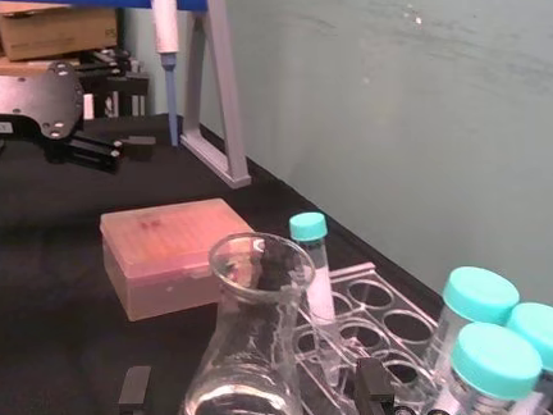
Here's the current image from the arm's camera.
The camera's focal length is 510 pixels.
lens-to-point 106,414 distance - 30.7 cm
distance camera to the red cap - can't see any red cap
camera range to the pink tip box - 38.6 cm
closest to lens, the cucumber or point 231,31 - not in this picture
